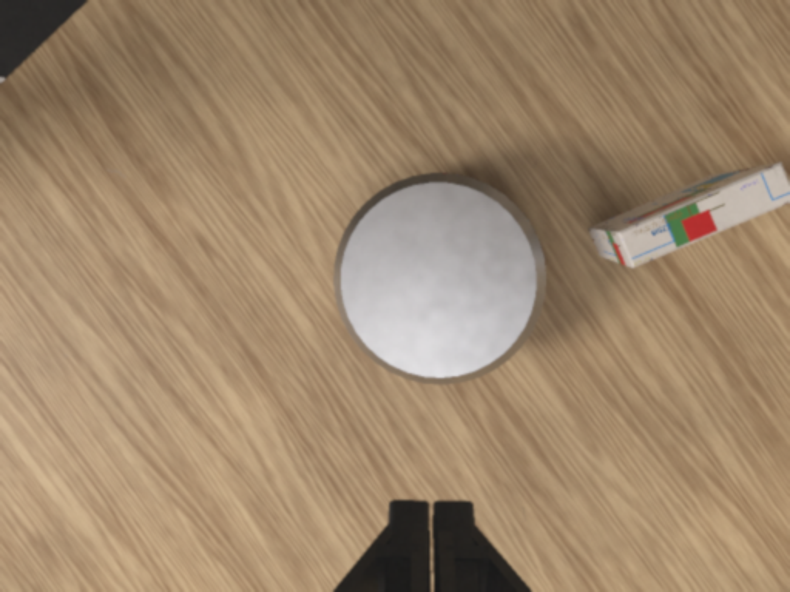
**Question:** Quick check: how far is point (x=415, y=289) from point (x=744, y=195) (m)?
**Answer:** 0.117

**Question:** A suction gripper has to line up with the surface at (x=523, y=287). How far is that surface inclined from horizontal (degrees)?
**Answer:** 0

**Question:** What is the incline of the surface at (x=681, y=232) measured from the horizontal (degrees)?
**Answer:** 0

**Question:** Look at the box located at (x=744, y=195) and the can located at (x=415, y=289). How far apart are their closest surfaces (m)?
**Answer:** 0.022

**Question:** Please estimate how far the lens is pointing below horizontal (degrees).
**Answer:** 79

